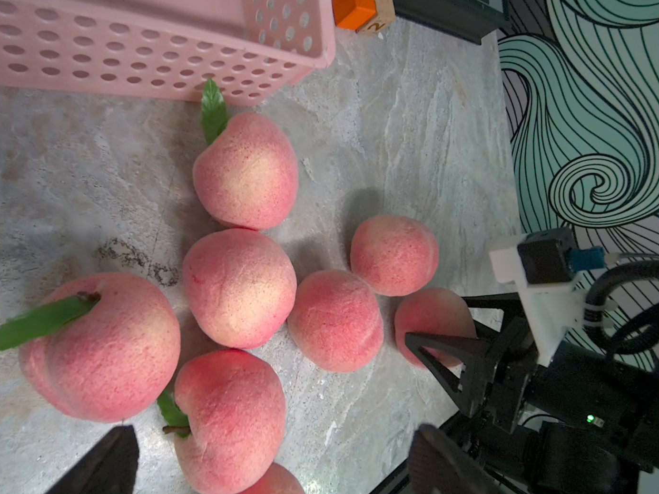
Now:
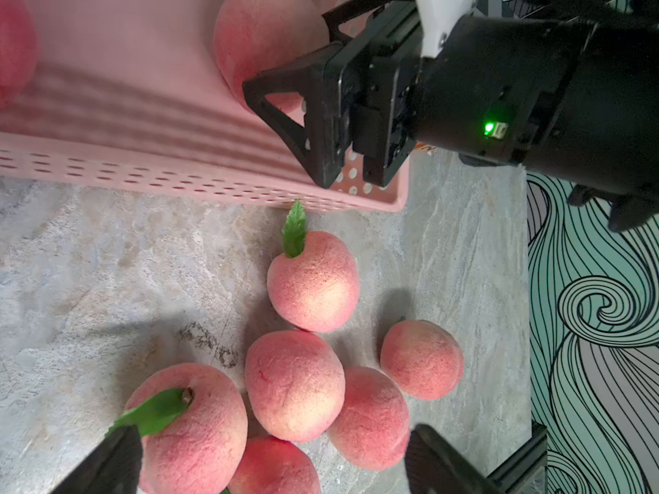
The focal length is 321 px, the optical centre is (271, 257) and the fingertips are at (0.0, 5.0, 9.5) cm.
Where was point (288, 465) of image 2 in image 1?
[237, 369]
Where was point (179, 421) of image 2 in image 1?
[76, 323]
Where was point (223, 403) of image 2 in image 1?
[133, 300]
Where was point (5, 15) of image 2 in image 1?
out of view
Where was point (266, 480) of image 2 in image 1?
[212, 386]
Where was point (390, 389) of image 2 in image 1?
[353, 282]
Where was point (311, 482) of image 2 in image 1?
[268, 384]
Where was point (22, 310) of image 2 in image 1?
out of view
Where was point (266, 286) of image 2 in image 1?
[194, 188]
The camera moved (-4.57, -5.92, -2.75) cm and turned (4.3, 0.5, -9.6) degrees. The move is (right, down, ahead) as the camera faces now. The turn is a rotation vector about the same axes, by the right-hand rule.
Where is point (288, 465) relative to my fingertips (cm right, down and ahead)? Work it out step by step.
Match in image 1: (237, 369)
Lens distortion: small
Corrected for the turn = (237, 369) rotated by (-4.3, -0.5, 9.6) degrees = (212, 389)
Disparity in x = 212 - 288 = -76 px
Pixels from centre = 212 - 271 = -59 px
Depth = (focal length · move right - pixels from centre · move ahead) / disparity = (321 · (-4.57) - (-59) · (-2.75)) / (-76) = (-1466.97 - 162.25) / (-76) = -1629.22 / (-76) = 21.4 cm
Right of the camera ≈ 1.1 cm
Down from the camera ≈ 13.0 cm
Offset = (right, down, depth) - fingertips = (1.1, 13.0, 21.4) - (0.0, 5.0, 9.5) = (1.1, 8.0, 11.9) cm
Between the fingers? no
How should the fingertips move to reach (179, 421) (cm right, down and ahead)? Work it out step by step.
Match in image 1: (76, 323)
Lens distortion: small
Corrected for the turn = (76, 323) rotated by (-4.3, -0.5, 9.6) degrees = (59, 314)
Disparity in x = 59 - 179 = -120 px
Pixels from centre = 59 - 271 = -212 px
Depth = (focal length · move right - pixels from centre · move ahead) / disparity = (321 · (-4.57) - (-212) · (-2.75)) / (-120) = (-1466.97 - 583) / (-120) = -2049.97 / (-120) = 17.1 cm
Right of the camera ≈ -4.9 cm
Down from the camera ≈ 8.2 cm
Offset = (right, down, depth) - fingertips = (-4.9, 8.2, 17.1) - (0.0, 5.0, 9.5) = (-4.9, 3.2, 7.6) cm
Between the fingers? no
